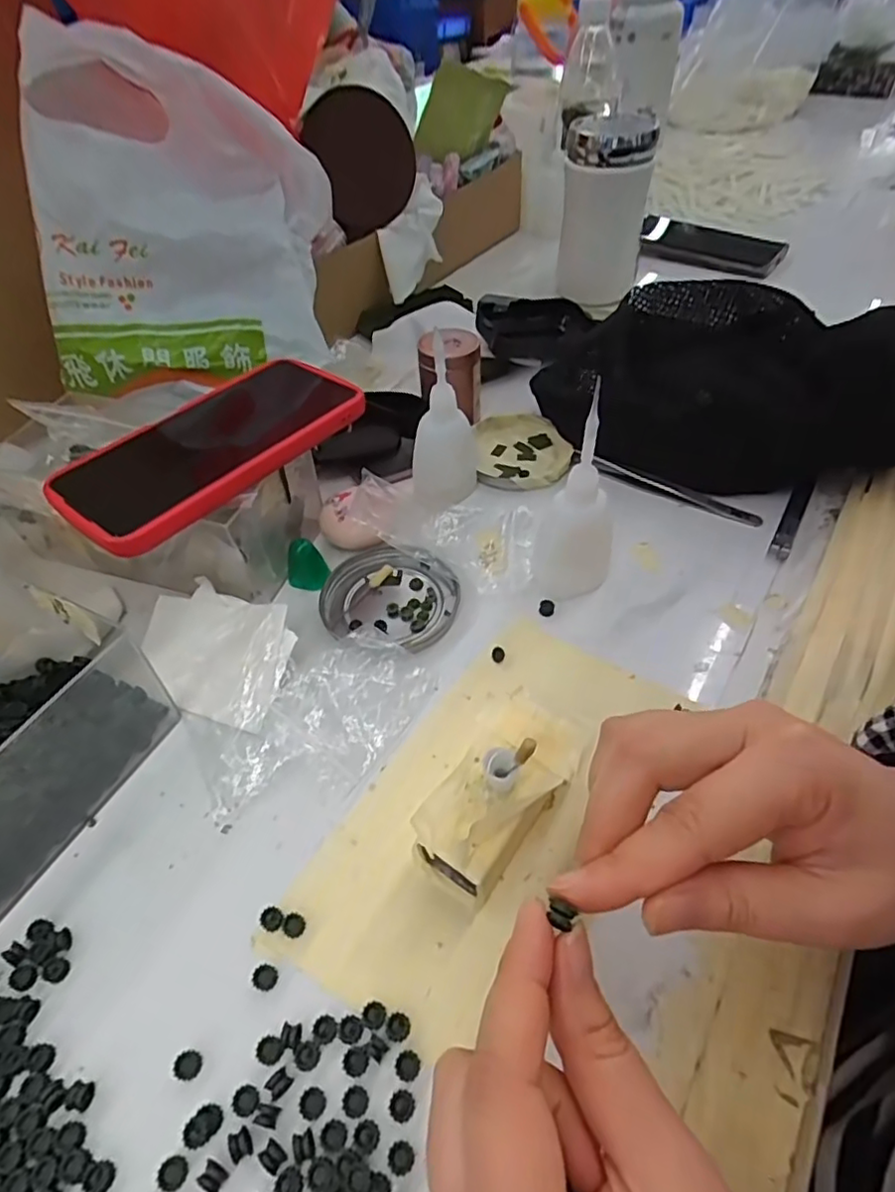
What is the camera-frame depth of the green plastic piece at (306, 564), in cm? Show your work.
Opposite edges: (305, 538), (305, 591)
Physical span parallel to the image plane ≈ 3.1 cm
Span in pixels = 591 − 538 = 53 px
Focal length ≈ 610 px
Distance = focal length × physical span / span in pixels = 610 × 3.1 / 53 = 35.7 cm
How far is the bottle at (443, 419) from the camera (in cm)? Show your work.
Opposite edges: (438, 331), (438, 509)
Physical span parallel to the image plane ≈ 11.2 cm
Span in pixels = 509 − 331 = 178 px
Distance = focal length × physical span / span in pixels = 610 × 11.2 / 178 = 38.4 cm
